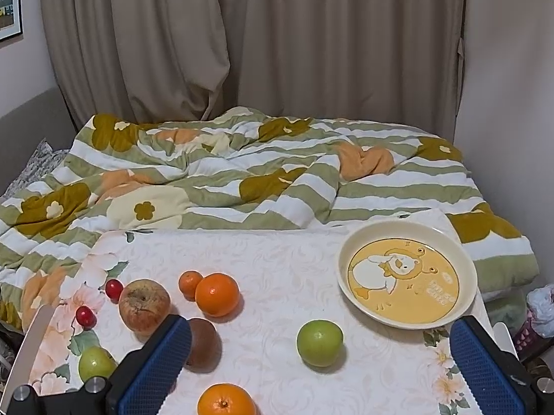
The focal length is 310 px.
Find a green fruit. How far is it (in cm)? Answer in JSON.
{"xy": [319, 340], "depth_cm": 30.2}
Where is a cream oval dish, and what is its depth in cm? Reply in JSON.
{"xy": [408, 275], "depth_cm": 42.1}
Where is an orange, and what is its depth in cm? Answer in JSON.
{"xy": [228, 412], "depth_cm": 23.8}
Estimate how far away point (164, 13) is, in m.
0.988
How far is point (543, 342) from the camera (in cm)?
67.9
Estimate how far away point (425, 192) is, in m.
0.902
